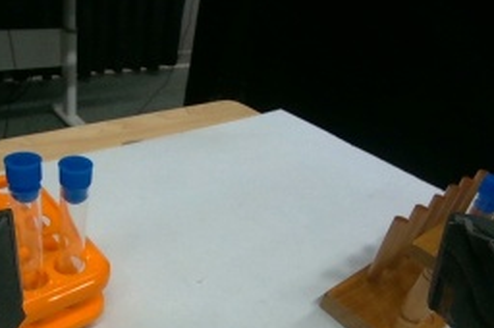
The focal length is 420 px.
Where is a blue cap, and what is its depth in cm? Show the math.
Position in the image: (22, 163)
Edges: (23, 153), (23, 201)
Span in pixels = 201 − 153 = 48 px
Real span ≈ 2.2 cm
Distance from the camera = focal length × real span / span in pixels = 420 × 2.2 / 48 = 19.3 cm
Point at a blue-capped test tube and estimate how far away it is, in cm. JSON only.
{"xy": [76, 166], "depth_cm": 20.0}
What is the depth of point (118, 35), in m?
2.332
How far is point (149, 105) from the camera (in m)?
2.193
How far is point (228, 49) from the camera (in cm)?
143.1
